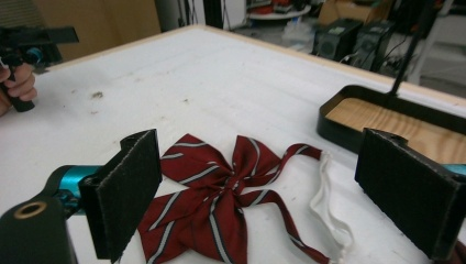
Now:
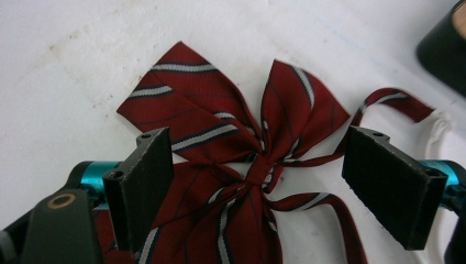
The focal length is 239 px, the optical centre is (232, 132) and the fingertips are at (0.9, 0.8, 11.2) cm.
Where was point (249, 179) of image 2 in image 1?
[226, 186]
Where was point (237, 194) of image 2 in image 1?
[219, 194]
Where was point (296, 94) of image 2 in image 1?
[250, 149]
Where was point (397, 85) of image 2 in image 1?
[303, 142]
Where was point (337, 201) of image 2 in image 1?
[275, 194]
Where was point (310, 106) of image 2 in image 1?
[257, 153]
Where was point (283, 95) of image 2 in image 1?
[243, 150]
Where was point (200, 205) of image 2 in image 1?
[199, 204]
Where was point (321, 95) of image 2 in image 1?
[263, 149]
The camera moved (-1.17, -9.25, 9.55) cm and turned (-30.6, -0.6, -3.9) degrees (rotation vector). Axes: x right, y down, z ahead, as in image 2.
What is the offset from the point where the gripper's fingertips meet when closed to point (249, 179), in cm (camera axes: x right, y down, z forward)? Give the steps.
In image 1: (226, 186)
Lens distortion: small
With the camera's turn undone = (226, 186) rotated by (30.6, 0.6, 3.9) degrees = (229, 55)
Shift in y = 55 - 179 = -124 px
Pixels from centre = 55 - 132 = -77 px
Depth = (focal length * move down - pixels from centre * move ahead) / shift = (239 * (-9.25) - (-77) * 9.55) / (-124) = (-2210.75 - (-735.35)) / (-124) = -1475.4 / (-124) = 11.9 cm
Right of the camera = (x - centre x) * depth / focal length = (249 - 232) * 11.9 / 239 = 0.8 cm
Down from the camera = (y - centre y) * depth / focal length = (179 - 132) * 11.9 / 239 = 2.3 cm
From the fingertips = (right, down, depth) - fingertips = (0.8, 2.3, 11.9) - (0.9, 0.8, 11.2) = (-0.1, 1.5, 0.7) cm
If I closed now, would that point be between the fingertips? maybe
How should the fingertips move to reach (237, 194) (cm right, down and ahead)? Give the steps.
In image 1: (219, 194)
Lens distortion: small
With the camera's turn undone = (219, 194) rotated by (30.6, 0.6, 3.9) degrees = (222, 62)
Shift in y = 62 - 194 = -132 px
Pixels from centre = 62 - 132 = -70 px
Depth = (focal length * move down - pixels from centre * move ahead) / shift = (239 * (-9.25) - (-70) * 9.55) / (-132) = (-2210.75 - (-668.5)) / (-132) = -1542.25 / (-132) = 11.7 cm
Right of the camera = (x - centre x) * depth / focal length = (237 - 232) * 11.7 / 239 = 0.2 cm
Down from the camera = (y - centre y) * depth / focal length = (194 - 132) * 11.7 / 239 = 3.0 cm
From the fingertips = (right, down, depth) - fingertips = (0.2, 3.0, 11.7) - (0.9, 0.8, 11.2) = (-0.7, 2.2, 0.5) cm
If I closed now, would that point be between the fingertips? no
